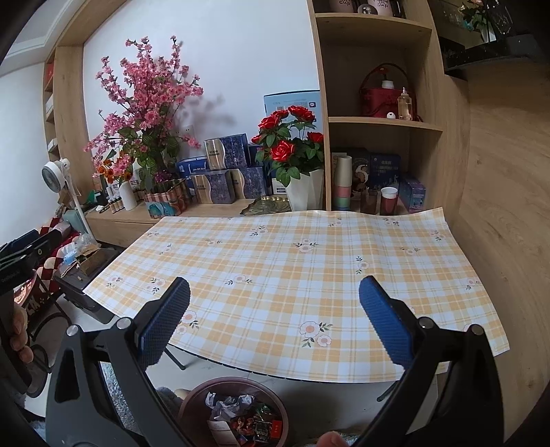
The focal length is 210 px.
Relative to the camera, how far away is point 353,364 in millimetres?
285

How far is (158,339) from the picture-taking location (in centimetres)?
7.0

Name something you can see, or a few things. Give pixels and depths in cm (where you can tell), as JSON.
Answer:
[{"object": "trash", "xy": [241, 420]}, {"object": "brown bin", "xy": [193, 402]}, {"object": "wooden shelf", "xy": [378, 122], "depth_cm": 55.2}]

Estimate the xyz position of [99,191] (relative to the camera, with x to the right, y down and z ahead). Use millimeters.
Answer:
(-1534, -254, 1356)

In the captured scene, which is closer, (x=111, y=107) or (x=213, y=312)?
(x=213, y=312)

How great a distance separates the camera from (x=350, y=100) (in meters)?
0.795

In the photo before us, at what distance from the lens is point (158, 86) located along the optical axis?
82.5 centimetres

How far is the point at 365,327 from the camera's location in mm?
348

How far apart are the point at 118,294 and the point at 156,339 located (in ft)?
1.987

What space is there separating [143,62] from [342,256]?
129.4cm

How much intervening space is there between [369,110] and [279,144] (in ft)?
1.408

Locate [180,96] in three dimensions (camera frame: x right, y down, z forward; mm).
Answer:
(-498, -654, 893)

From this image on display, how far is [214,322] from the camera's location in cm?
40.3

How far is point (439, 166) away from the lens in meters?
0.557

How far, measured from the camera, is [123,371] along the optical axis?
40 mm

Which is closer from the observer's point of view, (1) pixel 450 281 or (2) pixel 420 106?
(1) pixel 450 281

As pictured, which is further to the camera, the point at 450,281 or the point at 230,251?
the point at 230,251

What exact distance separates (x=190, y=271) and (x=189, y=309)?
0.149 m
